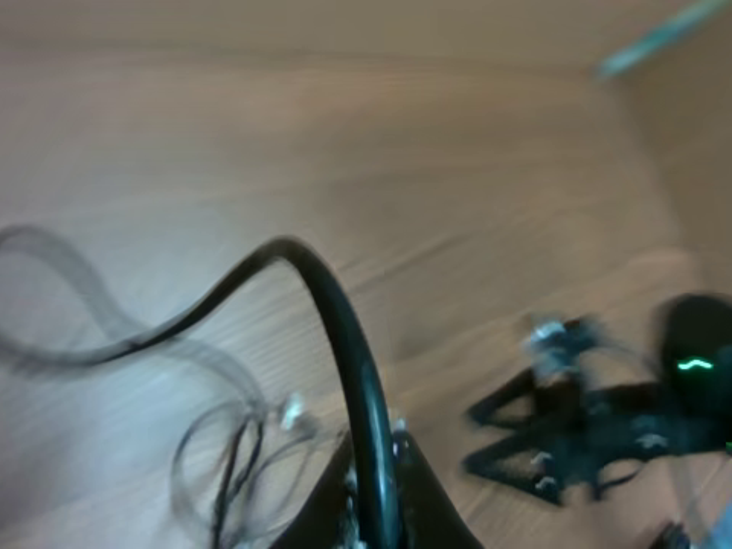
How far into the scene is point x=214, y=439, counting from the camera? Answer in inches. Approximately 16.9 in.
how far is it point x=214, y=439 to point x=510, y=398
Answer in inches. 10.2 in or so.
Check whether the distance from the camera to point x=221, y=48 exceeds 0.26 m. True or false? true
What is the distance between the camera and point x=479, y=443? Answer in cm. Looks like 57.1 cm.
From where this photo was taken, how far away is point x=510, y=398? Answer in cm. About 43.0 cm.
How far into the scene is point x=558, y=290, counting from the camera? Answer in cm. About 72.6 cm from the camera.
